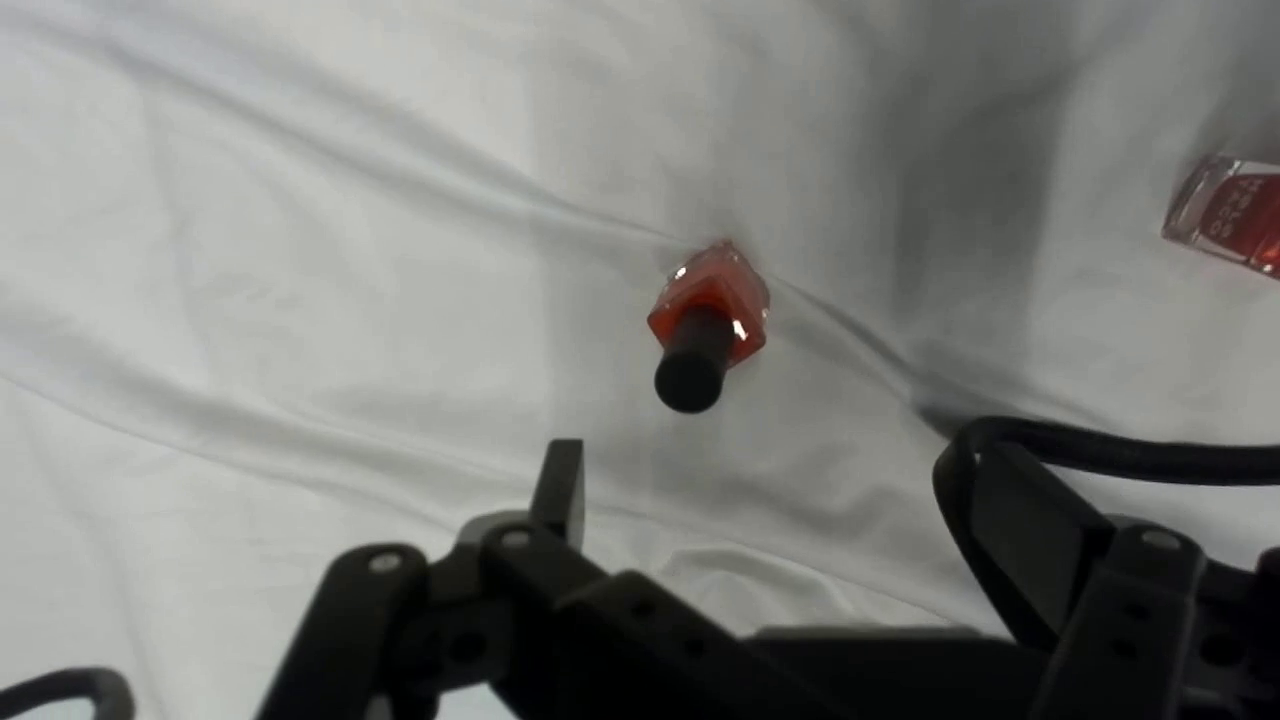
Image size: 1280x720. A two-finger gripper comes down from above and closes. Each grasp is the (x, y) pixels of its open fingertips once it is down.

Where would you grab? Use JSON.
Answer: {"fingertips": [[636, 314], [771, 345]]}

